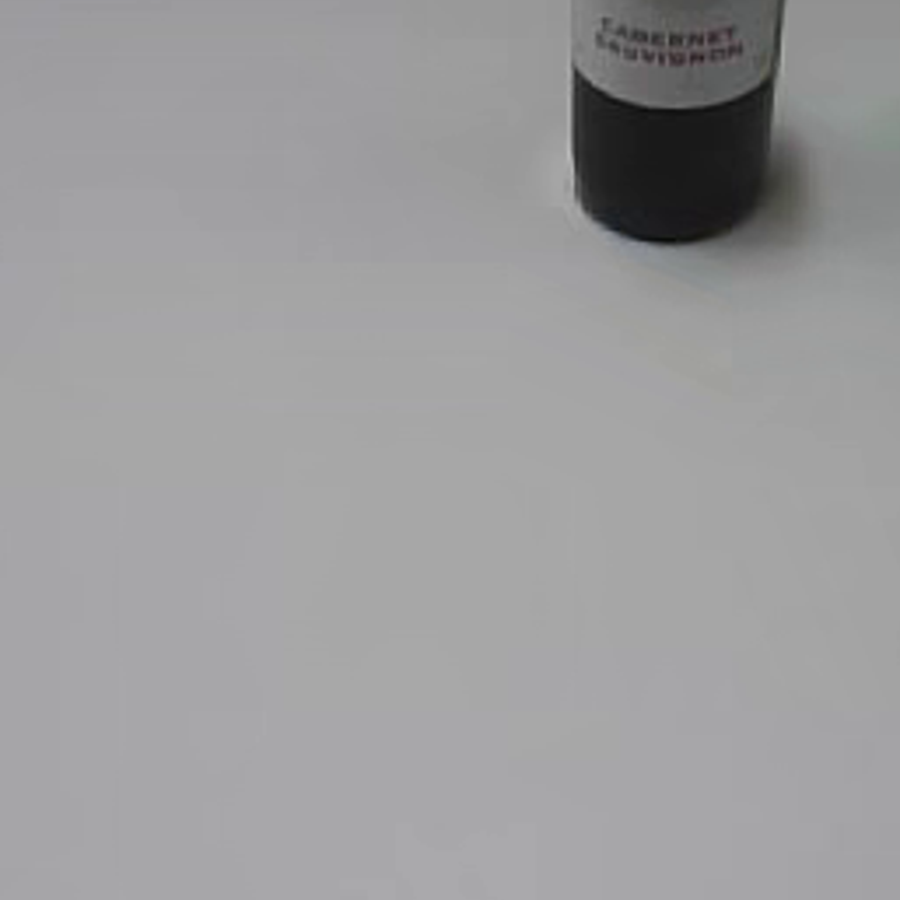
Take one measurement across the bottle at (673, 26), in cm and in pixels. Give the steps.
True size ≈ 6.1 cm
Edges: (575, 25), (778, 28)
Size in the image = √((778 - 575)² + (28 - 25)²) = 203 px
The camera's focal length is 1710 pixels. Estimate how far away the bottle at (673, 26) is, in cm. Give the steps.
Distance = focal length · true size / size in the image = 1710 · 6.1 / 203 = 51.4 cm
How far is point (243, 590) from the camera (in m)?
0.472
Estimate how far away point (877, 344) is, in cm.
52.5
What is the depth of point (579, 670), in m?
0.448
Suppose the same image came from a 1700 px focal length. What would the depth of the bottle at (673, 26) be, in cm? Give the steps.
Distance = focal length · true size / size in the image = 1700 · 6.1 / 203 = 51.1 cm
